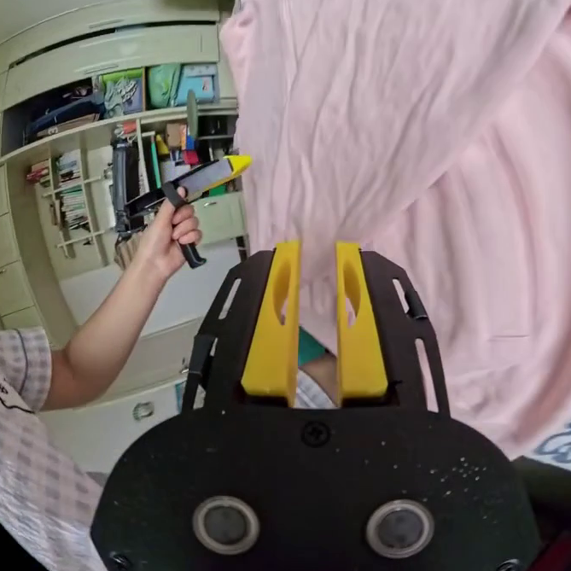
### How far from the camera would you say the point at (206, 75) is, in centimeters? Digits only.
188.3

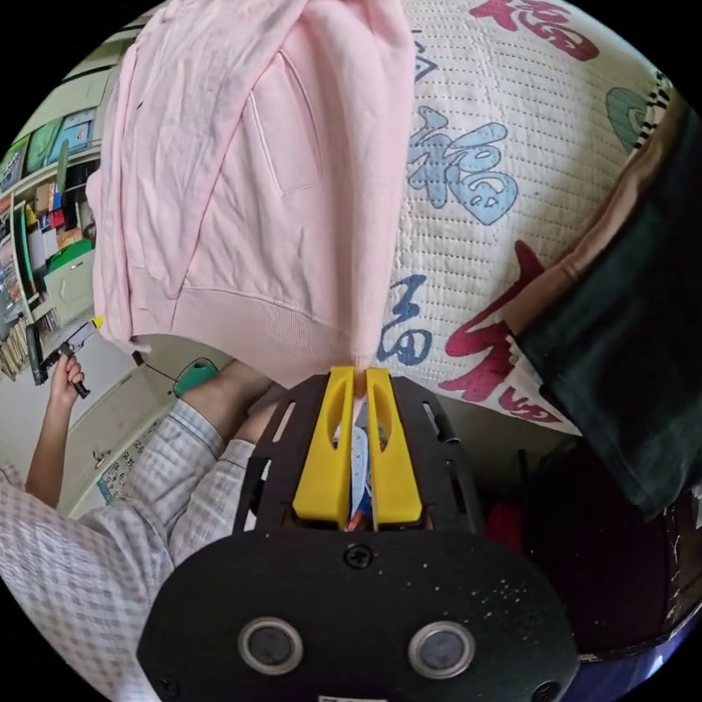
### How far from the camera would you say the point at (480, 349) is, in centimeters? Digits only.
23.3

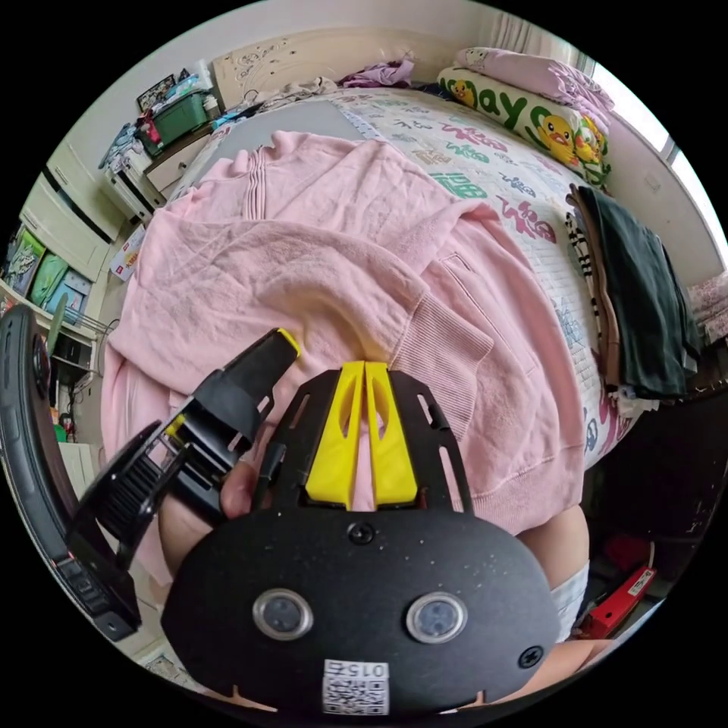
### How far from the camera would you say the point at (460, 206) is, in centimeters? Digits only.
25.6

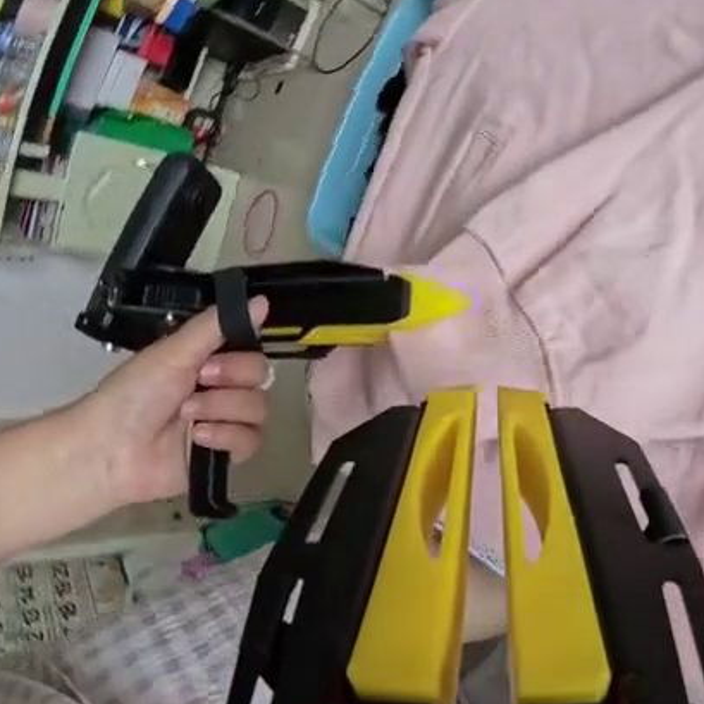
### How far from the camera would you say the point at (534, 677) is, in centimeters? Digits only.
5.2

